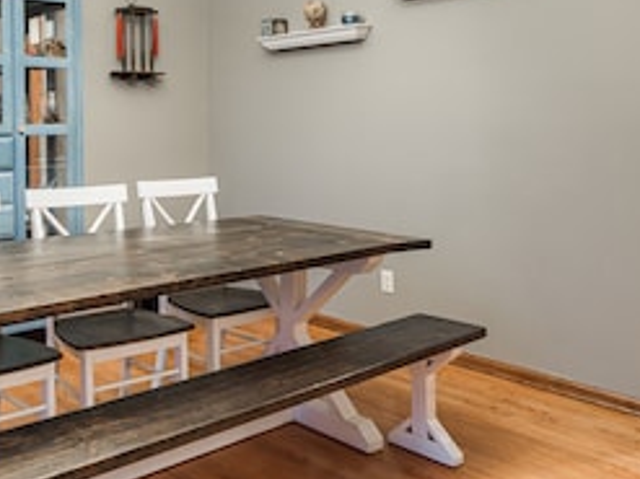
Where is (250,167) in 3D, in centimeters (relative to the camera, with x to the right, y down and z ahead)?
(-45, -46, 438)

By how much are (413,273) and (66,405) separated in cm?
178

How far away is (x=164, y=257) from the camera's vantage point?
2.18 meters

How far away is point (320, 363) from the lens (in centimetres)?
232

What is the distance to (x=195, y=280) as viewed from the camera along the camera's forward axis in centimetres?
193

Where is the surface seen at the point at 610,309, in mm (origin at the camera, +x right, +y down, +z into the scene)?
(1094, 246, 3154)

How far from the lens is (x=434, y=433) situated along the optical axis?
262 centimetres

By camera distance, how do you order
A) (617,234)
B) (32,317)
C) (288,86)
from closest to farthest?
1. (32,317)
2. (617,234)
3. (288,86)

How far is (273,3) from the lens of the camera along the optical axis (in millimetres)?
4112

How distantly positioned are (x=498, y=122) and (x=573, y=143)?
327 millimetres

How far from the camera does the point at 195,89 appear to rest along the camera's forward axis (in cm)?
447

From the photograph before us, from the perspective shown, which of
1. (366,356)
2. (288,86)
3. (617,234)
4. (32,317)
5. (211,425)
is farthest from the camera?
(288,86)

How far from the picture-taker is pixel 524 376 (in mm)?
3403

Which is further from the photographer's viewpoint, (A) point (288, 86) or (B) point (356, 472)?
(A) point (288, 86)

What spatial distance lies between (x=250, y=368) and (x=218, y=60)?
8.96ft

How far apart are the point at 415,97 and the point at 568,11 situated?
78cm

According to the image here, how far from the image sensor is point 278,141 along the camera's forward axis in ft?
13.8

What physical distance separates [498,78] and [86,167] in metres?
2.20

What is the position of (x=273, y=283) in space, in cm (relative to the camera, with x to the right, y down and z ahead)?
(-21, 16, 291)

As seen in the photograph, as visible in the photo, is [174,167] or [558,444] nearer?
[558,444]

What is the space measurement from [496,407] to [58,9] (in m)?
2.70

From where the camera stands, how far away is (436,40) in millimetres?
3471

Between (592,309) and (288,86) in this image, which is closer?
(592,309)
